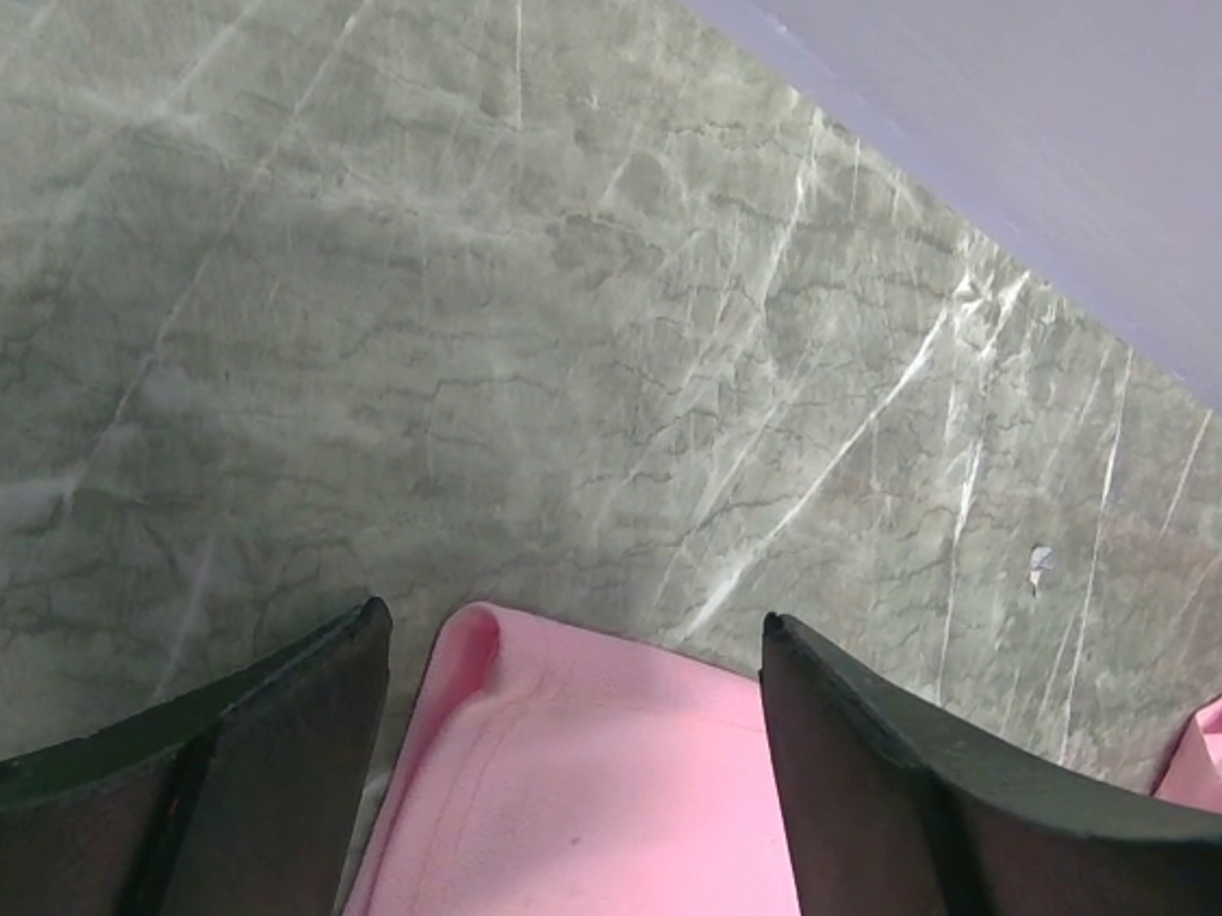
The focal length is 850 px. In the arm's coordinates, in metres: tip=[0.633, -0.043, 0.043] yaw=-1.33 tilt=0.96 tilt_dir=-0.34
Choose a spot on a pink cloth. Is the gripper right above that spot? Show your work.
Pink cloth: at (574, 878)
Where the gripper would land: (501, 603)
Gap right in the image ≈ 0.021 m
Gap up in the image ≈ -0.067 m
Image right, in the arm's axes = (cos(yaw), sin(yaw)) = (cos(-1.33), sin(-1.33)) = (0.238, -0.971)
Image up, in the arm's axes = (-sin(yaw), cos(yaw)) = (0.971, 0.238)
Move = gap right × image right + gap up × image up = 0.021 × (0.238, -0.971) + (-0.067) × (0.971, 0.238) = (-0.060, -0.036) m
Goal = tip + move = (0.633, -0.043) + (-0.060, -0.036) = (0.573, -0.079) m
Distance to move = √((-0.060)² + (-0.036)²) = 0.070 m
Lined up (within 0.02 m)? 0.070 ≥ 0.02, so no
